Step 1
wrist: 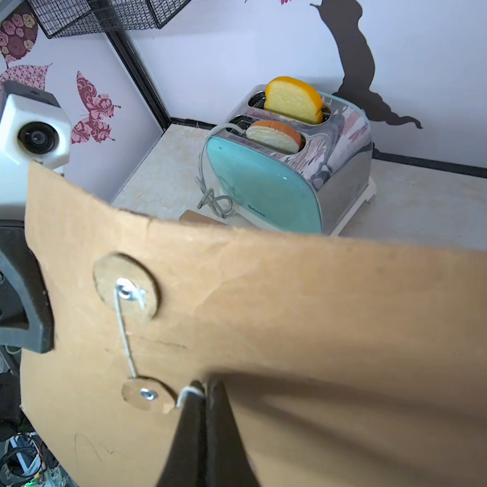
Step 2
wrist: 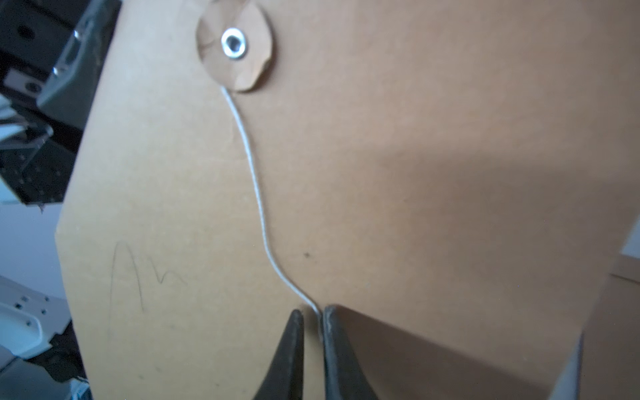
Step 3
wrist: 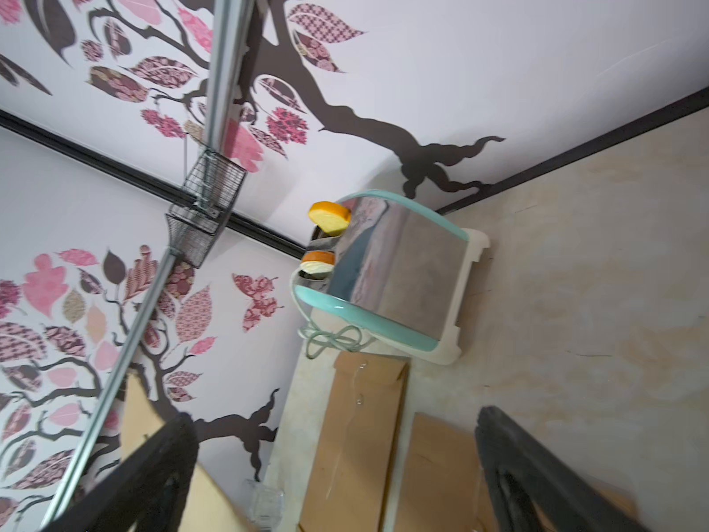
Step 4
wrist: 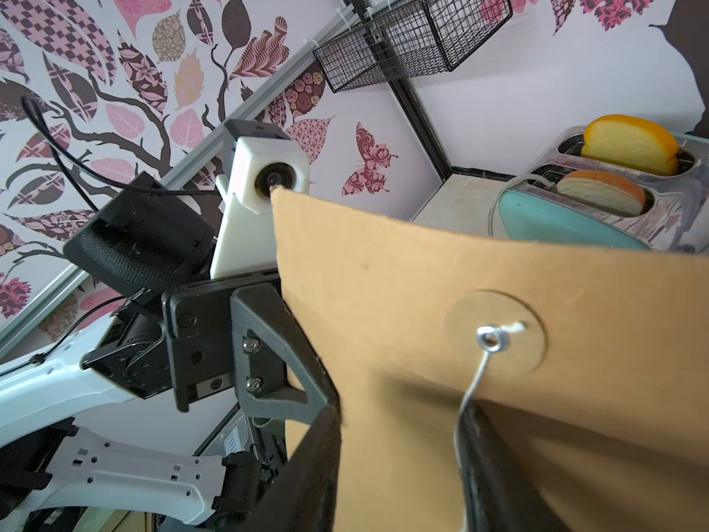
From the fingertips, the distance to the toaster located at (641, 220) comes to 335 mm.
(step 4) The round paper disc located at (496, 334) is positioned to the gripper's right.
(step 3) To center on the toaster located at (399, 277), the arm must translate right.
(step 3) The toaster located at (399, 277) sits 374 mm from the camera.
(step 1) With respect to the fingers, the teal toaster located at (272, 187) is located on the right.
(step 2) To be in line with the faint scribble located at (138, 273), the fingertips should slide 99 mm to the left.
